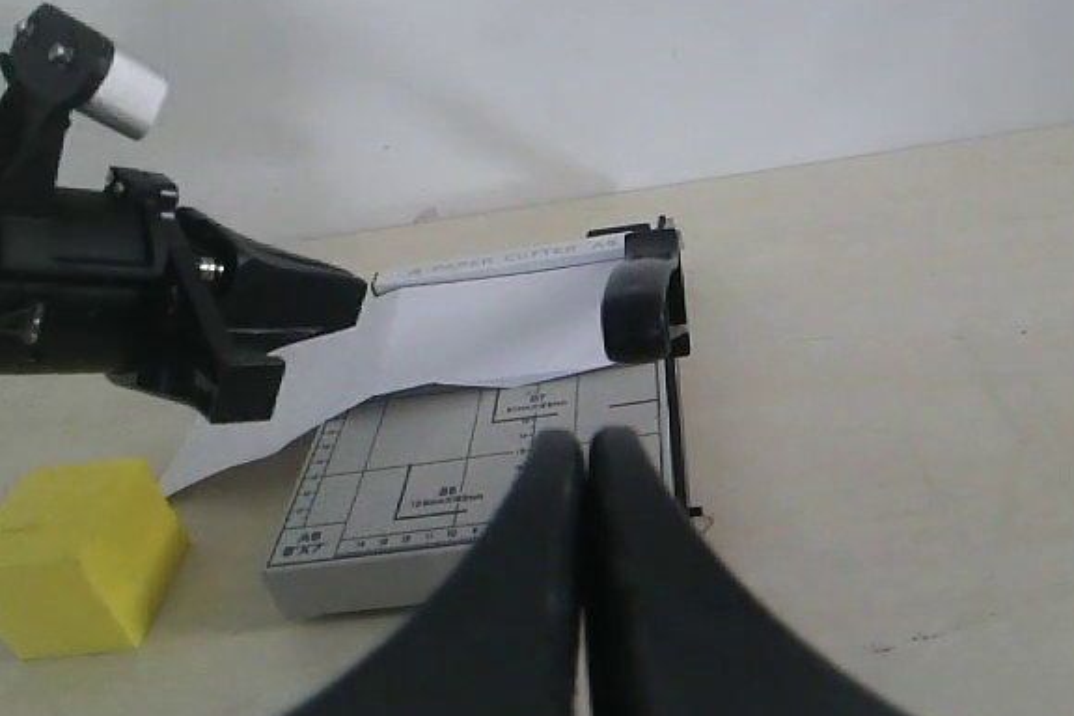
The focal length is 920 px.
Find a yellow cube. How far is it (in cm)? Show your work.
Pixel: (92, 537)
Endpoints: (93, 465), (93, 651)
Span in the image = 651 − 465 = 186 px
Actual span ≈ 8.3 cm
Distance = focal length × actual span ÷ span in the image = 920 × 8.3 ÷ 186 = 41.1 cm
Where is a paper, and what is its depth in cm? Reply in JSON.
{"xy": [523, 329], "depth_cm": 51.3}
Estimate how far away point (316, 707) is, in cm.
6.2
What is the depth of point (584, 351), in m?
0.481
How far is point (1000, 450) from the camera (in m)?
0.425
